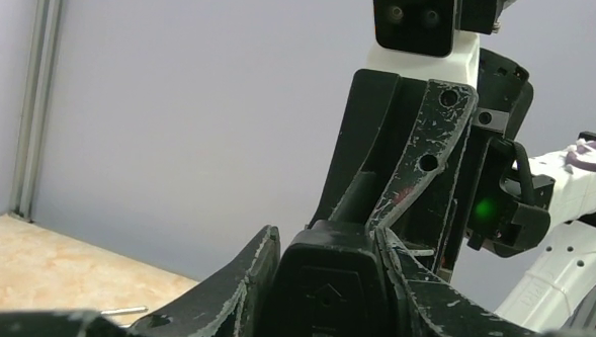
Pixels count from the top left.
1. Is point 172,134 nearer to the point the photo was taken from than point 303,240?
No.
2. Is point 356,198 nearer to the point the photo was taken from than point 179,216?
Yes.
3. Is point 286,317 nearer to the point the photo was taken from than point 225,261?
Yes.
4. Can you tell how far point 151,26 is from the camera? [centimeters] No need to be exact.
It's 76 cm away.
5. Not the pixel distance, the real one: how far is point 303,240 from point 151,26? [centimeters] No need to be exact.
Roughly 75 cm.
